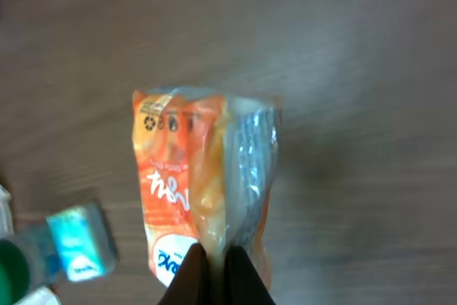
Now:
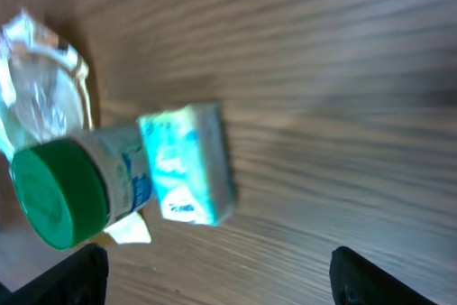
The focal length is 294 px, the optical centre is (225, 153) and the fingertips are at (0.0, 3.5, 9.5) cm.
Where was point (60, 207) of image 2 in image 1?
out of view
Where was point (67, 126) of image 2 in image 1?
out of view
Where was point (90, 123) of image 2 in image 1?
[7, 230]
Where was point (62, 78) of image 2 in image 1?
out of view
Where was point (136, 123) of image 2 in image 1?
[46, 221]
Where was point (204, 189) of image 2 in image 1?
[94, 252]
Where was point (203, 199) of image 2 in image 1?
[95, 259]
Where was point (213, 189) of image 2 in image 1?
[100, 250]
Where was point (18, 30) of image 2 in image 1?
out of view
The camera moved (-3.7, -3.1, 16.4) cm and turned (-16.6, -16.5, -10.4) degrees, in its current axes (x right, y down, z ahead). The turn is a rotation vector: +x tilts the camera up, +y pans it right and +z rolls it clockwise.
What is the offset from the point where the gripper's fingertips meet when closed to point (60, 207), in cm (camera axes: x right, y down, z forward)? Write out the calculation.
Match in image 1: out of view, so can't triangulate
Estimated depth ≈ 16.2 cm
Right of the camera = (x - centre x) · depth / focal length = (60 - 225) · 16.2 / 294 = -9.1 cm
Down from the camera = (y - centre y) · depth / focal length = (207 - 153) · 16.2 / 294 = 3.0 cm
Offset = (right, down, depth) - fingertips = (-9.1, 3.0, 16.2) - (0.0, 3.5, 9.5) = (-9.1, -0.5, 6.7) cm
Between the fingers? no
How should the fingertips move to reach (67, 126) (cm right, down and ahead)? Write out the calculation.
Match in image 1: out of view, so can't triangulate
Estimated depth ≈ 24.7 cm
Right of the camera = (x - centre x) · depth / focal length = (67 - 225) · 24.7 / 294 = -13.3 cm
Down from the camera = (y - centre y) · depth / focal length = (126 - 153) · 24.7 / 294 = -2.3 cm
Offset = (right, down, depth) - fingertips = (-13.3, -2.3, 24.7) - (0.0, 3.5, 9.5) = (-13.3, -5.8, 15.2) cm
Between the fingers? no
